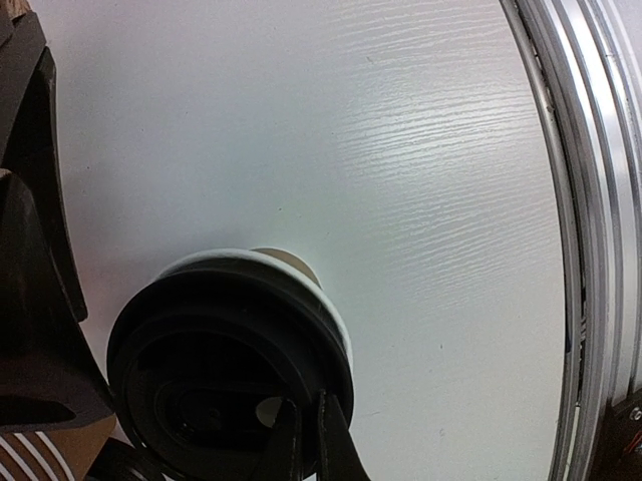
- the point at 448,169 distance to camera: 7.7 inches.
- measured depth of the point at 91,112: 7.8 inches.
- depth reading for the point at 174,189: 8.0 inches.
- lens-to-point at 100,206 distance: 8.1 inches.
- sensor-to-point at 315,218 distance: 7.9 inches.
- the point at 448,169 ↔ the point at 91,112 distance: 9.6 inches.
- spatial distance the point at 315,218 to the point at 100,206: 5.8 inches.
- point-to-point distance the point at 174,189–the point at 187,177: 0.5 inches.
